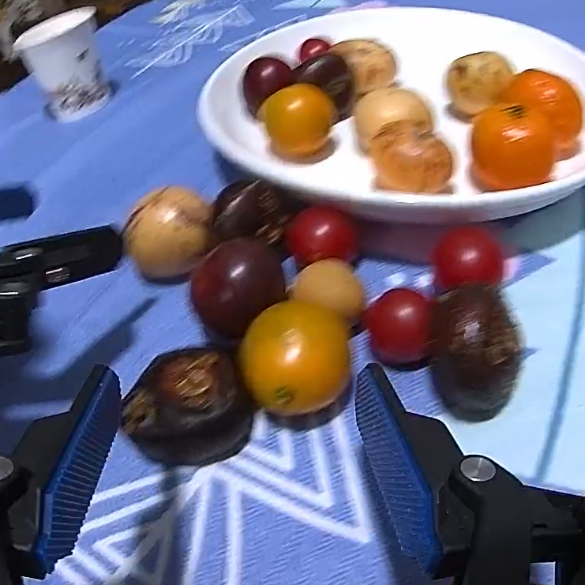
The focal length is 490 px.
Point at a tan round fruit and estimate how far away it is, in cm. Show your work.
Pixel: (168, 223)
Opposite edges: (165, 278), (167, 187)
Size in the image = √((167 - 165)² + (278 - 187)²) = 91 px
Actual size ≈ 4.1 cm
Depth = focal length × actual size / size in the image = 490 × 4.1 / 91 = 22.1 cm
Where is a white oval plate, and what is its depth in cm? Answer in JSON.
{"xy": [427, 38], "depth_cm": 33.1}
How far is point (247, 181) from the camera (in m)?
0.203
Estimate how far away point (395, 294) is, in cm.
16.5
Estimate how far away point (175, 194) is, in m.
0.219
